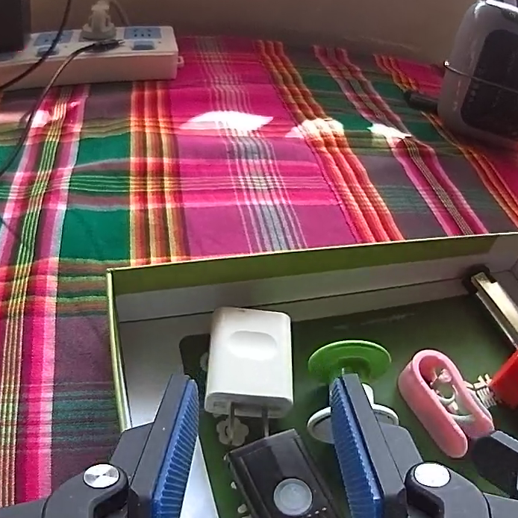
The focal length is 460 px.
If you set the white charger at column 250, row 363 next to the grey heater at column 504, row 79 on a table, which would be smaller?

white charger

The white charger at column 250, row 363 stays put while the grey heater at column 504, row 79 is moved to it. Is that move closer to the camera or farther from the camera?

closer

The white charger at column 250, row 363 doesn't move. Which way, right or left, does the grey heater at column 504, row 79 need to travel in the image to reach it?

left

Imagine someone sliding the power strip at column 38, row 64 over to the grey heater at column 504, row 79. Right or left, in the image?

right

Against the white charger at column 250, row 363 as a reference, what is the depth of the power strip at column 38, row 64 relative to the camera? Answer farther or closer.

farther

